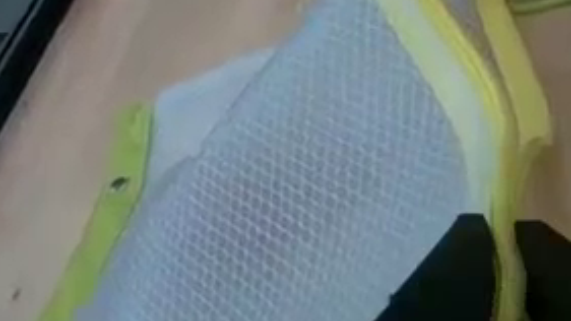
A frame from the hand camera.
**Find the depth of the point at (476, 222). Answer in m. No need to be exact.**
0.10

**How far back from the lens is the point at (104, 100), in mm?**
455

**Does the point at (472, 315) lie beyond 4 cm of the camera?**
yes

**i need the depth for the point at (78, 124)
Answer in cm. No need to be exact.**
46

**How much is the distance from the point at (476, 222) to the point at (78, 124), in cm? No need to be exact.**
39

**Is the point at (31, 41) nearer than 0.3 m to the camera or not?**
no

